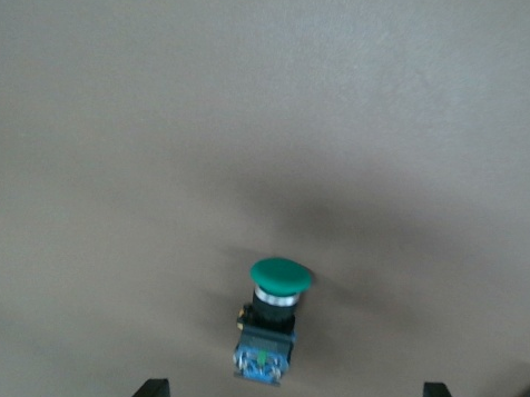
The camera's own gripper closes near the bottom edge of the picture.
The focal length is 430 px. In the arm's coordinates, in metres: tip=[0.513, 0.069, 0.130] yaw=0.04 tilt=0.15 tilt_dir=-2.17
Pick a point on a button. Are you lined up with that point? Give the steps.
Button: at (272, 319)
Spot straight below the gripper: (328, 278)
Error right in the image: about -0.034 m
Error up in the image: about -0.018 m
Image right, in the arm's axes = (cos(yaw), sin(yaw)) = (cos(0.04), sin(0.04)) = (0.999, 0.040)
Image up, in the arm's axes = (-sin(yaw), cos(yaw)) = (-0.040, 0.999)
Move = error right * image right + error up * image up = -0.034 * (0.999, 0.040) + (-0.018) * (-0.040, 0.999) = (-0.033, -0.019) m
Target = tip + move = (0.513, 0.069) + (-0.033, -0.019) = (0.480, 0.050) m
Length of the move = sqrt((-0.033)^2 + (-0.019)^2) = 0.038 m
Lined up (within 0.02 m)? 0.038 >= 0.02, so no
